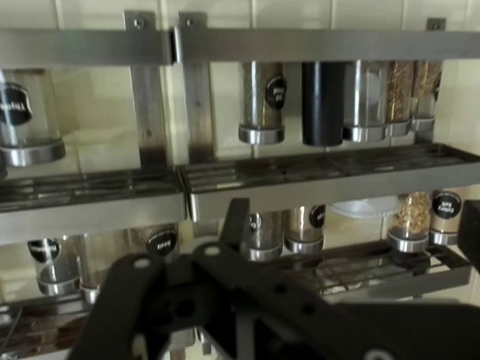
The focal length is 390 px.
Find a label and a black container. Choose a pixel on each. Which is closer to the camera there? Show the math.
Label: pixel (10, 93), depth: about 28.2 cm
Black container: pixel (322, 73), depth: about 32.6 cm
Comparison: 28.2 < 32.6
Closer to the camera: label
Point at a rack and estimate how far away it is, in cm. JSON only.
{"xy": [284, 182], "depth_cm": 33.8}
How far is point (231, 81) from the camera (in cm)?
37.8
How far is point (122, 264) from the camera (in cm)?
10.7
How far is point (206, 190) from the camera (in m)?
0.321
